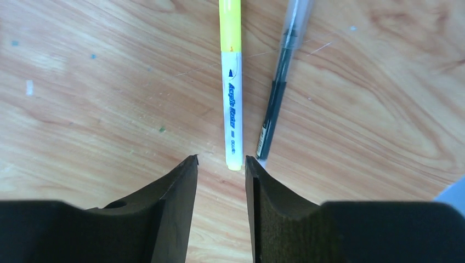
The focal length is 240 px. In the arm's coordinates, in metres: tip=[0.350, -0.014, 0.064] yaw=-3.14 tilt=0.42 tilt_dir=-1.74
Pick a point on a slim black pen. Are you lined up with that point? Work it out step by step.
Slim black pen: pixel (302, 13)
Spot straight below the gripper: (218, 133)
Gap right in the image ≈ 0.052 m
Gap up in the image ≈ 0.084 m
Image right, in the arm's axes = (cos(yaw), sin(yaw)) = (cos(-3.14), sin(-3.14)) = (-1.000, -0.002)
Image up, in the arm's axes = (-sin(yaw), cos(yaw)) = (0.002, -1.000)
Move = gap right × image right + gap up × image up = 0.052 × (-1.000, -0.002) + 0.084 × (0.002, -1.000) = (-0.052, -0.084) m
Goal = tip + move = (0.350, -0.014) + (-0.052, -0.084) = (0.298, -0.098) m
Distance to move = √((-0.052)² + (-0.084)²) = 0.099 m
Lined up (within 0.02 m)? 0.099 ≥ 0.02, so no
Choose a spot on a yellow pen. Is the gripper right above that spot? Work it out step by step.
Yellow pen: pixel (231, 90)
Spot straight below the gripper: (218, 133)
Gap right in the image ≈ 0.008 m
Gap up in the image ≈ 0.038 m
Image right, in the arm's axes = (cos(yaw), sin(yaw)) = (cos(-3.14), sin(-3.14)) = (-1.000, -0.002)
Image up, in the arm's axes = (-sin(yaw), cos(yaw)) = (0.002, -1.000)
Move = gap right × image right + gap up × image up = 0.008 × (-1.000, -0.002) + 0.038 × (0.002, -1.000) = (-0.008, -0.038) m
Goal = tip + move = (0.350, -0.014) + (-0.008, -0.038) = (0.342, -0.052) m
Distance to move = √((-0.008)² + (-0.038)²) = 0.039 m
Lined up (within 0.02 m)? 0.039 ≥ 0.02, so no
